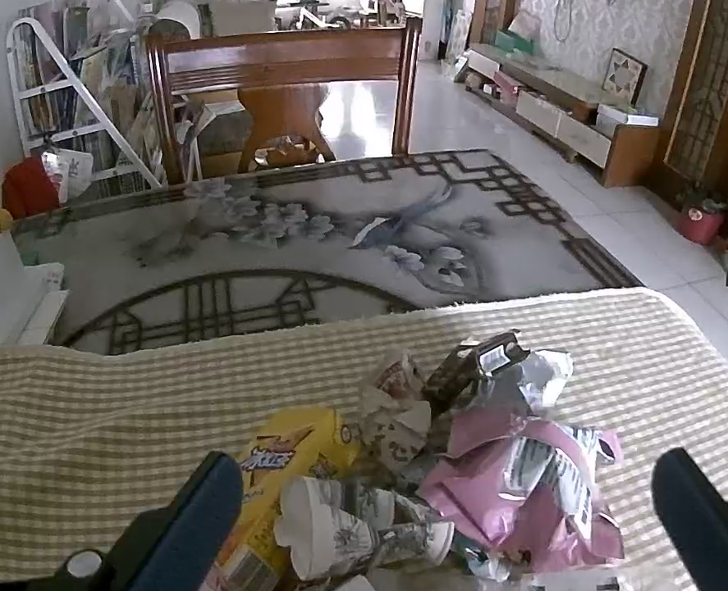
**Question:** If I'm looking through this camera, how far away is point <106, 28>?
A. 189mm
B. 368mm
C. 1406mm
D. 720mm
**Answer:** C

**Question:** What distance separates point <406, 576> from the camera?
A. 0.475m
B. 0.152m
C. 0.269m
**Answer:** C

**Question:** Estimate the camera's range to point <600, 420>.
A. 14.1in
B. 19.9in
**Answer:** A

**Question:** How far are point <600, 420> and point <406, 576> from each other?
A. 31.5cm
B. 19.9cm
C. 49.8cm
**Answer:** B

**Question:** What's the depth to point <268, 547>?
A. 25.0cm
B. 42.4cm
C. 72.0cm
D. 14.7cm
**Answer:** A

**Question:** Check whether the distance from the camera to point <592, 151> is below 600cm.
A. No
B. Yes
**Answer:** B

